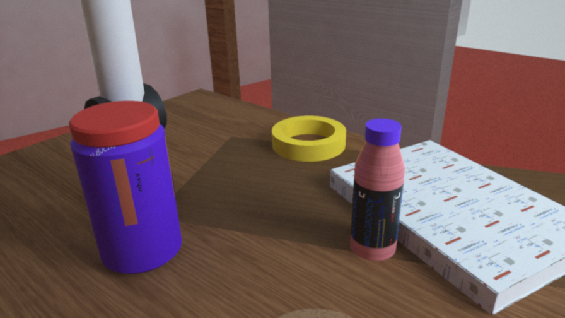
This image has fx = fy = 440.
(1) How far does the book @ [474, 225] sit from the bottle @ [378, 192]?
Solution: around 11.5 centimeters
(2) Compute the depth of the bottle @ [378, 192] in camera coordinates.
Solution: around 38.7 centimeters
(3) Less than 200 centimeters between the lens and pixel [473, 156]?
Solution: no
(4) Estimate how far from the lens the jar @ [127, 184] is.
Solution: around 36.5 centimeters
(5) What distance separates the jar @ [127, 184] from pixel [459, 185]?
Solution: around 34.9 centimeters
